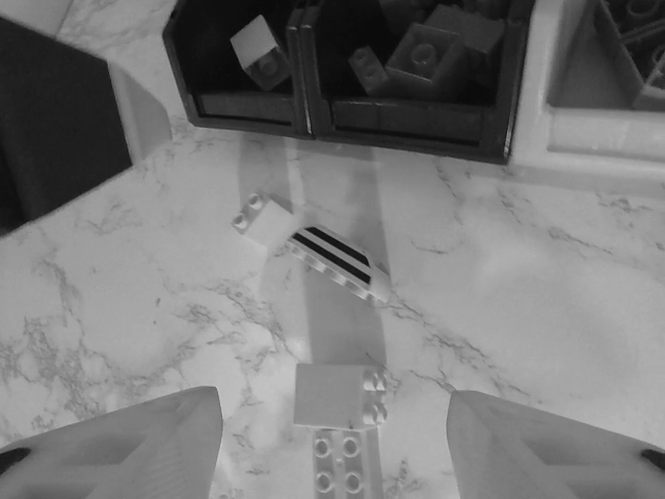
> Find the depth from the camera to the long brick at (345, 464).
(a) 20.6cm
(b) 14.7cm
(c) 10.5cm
a
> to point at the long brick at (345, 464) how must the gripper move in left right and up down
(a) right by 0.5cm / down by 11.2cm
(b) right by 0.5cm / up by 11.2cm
a
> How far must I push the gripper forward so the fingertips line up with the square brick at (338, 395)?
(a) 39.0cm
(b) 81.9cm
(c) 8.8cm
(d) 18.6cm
c
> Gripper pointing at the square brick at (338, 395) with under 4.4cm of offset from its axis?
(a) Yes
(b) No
b
